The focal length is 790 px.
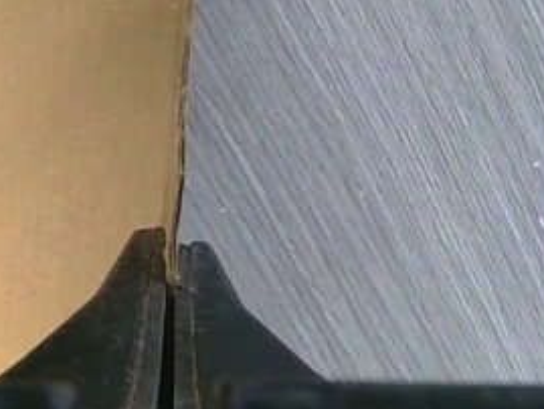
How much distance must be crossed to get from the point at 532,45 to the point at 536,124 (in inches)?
1.10

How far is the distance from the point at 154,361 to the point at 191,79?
6.44 inches

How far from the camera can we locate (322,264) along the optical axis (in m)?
0.270

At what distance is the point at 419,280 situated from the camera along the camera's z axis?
0.285 meters

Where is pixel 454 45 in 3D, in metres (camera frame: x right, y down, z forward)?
(0.061, -0.054, 0.275)

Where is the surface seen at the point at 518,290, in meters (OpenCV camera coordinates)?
(0.089, 0.031, 0.301)

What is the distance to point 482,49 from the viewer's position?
279 millimetres

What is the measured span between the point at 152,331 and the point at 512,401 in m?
0.066

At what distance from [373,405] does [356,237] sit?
239 mm

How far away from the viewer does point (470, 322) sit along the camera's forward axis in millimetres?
296

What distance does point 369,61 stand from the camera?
0.866 feet

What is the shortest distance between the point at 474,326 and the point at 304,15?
0.129 meters

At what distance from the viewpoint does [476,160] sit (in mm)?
286

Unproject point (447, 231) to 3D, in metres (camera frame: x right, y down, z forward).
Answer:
(0.061, 0.009, 0.286)

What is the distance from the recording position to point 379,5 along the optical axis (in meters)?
0.262

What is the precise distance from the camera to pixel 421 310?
0.287m

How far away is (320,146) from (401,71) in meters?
0.038

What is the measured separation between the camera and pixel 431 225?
11.15 inches
